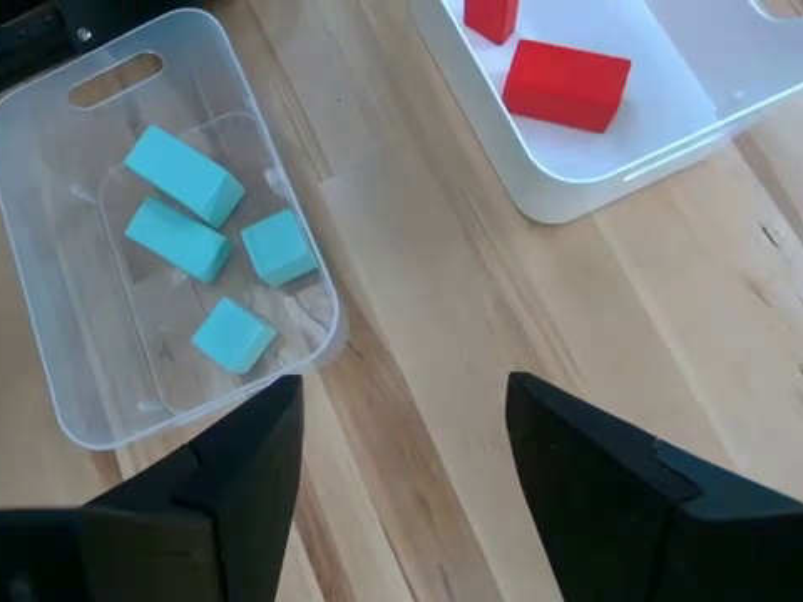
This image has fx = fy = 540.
- To shift the view from the teal cube at (x=184, y=174) toward the red bar block at (x=567, y=82), should the camera pan right or left?
- right
- Measuring sideways from the red bar block at (x=567, y=82), which edge of the frame, right or left, could a ruler reach only in the longest distance?
- left
